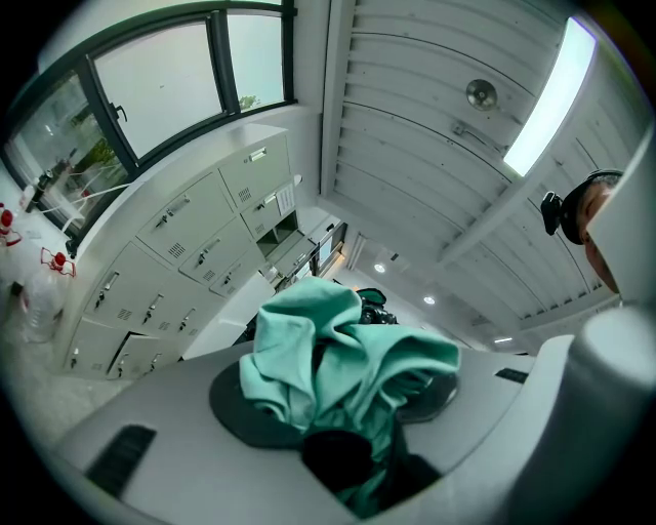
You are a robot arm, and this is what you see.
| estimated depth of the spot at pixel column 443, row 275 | 1.77 m. |
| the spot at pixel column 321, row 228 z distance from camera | 3.07 m. |
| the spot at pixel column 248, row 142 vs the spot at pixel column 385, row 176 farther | The spot at pixel column 385, row 176. |
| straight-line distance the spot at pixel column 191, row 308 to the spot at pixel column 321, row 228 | 2.58 m. |
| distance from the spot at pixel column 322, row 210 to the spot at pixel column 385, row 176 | 1.29 m. |
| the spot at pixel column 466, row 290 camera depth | 1.64 m. |
